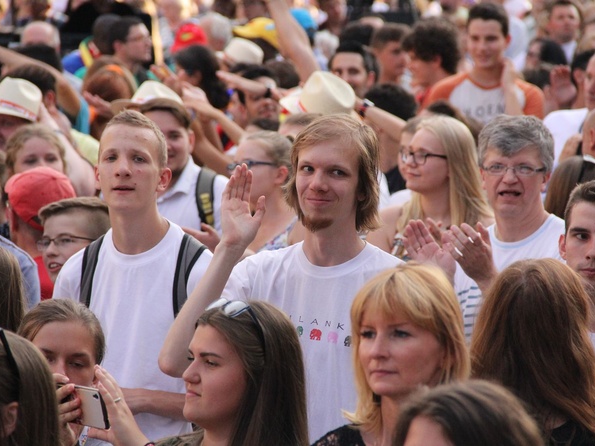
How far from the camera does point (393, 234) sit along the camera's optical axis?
39.1 feet

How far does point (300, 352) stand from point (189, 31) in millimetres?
17482

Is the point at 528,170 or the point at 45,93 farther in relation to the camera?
the point at 45,93

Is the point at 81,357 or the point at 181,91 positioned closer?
the point at 81,357

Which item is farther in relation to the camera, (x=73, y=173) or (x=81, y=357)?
(x=73, y=173)

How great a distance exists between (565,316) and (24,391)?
6.11ft

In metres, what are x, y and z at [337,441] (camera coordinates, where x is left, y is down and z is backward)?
(-0.13, 0.69, -6.49)

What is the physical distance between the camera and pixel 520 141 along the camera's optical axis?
10.4m

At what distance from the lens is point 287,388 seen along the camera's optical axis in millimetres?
7036

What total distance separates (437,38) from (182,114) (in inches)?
238

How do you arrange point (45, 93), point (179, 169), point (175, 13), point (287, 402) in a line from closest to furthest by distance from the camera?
point (287, 402)
point (179, 169)
point (45, 93)
point (175, 13)

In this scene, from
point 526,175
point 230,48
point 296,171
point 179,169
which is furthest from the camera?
point 230,48

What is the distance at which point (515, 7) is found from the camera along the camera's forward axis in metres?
32.0

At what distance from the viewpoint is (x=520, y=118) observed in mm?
10540

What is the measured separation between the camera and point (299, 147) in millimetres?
8672

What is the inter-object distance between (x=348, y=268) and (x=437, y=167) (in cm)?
357

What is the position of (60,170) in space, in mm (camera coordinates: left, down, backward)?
(1563, -346, -13557)

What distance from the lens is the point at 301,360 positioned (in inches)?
281

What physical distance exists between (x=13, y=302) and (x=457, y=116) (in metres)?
6.47

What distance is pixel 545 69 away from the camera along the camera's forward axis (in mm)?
21031

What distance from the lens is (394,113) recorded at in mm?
17089

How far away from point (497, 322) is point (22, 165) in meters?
6.84

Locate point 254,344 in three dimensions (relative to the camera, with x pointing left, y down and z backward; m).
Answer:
(0.15, 0.42, -7.06)
